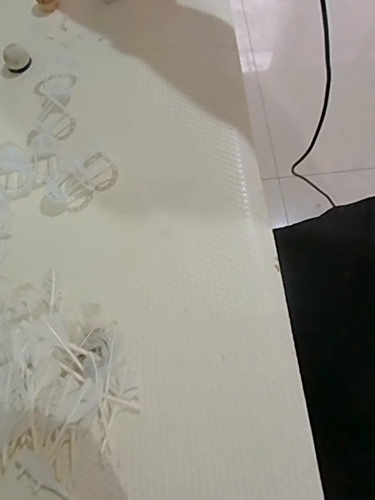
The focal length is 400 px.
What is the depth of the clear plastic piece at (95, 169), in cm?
38.3
